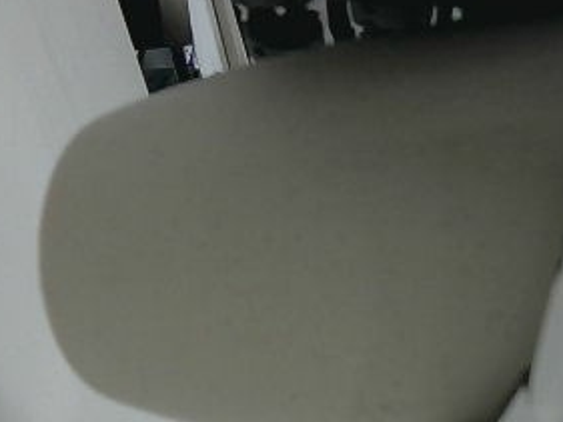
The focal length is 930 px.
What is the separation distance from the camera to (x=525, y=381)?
104mm

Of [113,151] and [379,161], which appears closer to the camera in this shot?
[379,161]

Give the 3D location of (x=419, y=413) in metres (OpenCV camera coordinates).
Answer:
(0.017, 0.025, 0.112)

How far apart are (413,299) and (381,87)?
0.03m

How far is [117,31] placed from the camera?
0.61m

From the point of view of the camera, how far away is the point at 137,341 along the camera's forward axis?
135 mm

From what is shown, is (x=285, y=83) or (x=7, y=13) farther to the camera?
(x=7, y=13)

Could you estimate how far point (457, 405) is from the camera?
109 millimetres

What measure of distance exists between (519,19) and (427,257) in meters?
0.03

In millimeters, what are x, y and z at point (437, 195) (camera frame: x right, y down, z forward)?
(18, -2, 108)

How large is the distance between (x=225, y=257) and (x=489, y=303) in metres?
0.04

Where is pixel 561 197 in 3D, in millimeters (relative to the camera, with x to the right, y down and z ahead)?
(31, -2, 100)

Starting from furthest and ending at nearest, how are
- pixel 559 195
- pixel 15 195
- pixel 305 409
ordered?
pixel 15 195 > pixel 305 409 > pixel 559 195

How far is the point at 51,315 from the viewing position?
0.14m

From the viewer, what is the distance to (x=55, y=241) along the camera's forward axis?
0.468 feet

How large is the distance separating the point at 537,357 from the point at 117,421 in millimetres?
512

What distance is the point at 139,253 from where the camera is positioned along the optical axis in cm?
13.2

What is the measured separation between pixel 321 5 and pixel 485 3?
5.3 cm

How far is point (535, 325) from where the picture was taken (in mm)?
103

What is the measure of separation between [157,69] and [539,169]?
0.62 meters

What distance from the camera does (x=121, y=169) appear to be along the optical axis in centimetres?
13.7

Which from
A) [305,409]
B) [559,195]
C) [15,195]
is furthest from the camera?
[15,195]

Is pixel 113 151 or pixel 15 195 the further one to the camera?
pixel 15 195
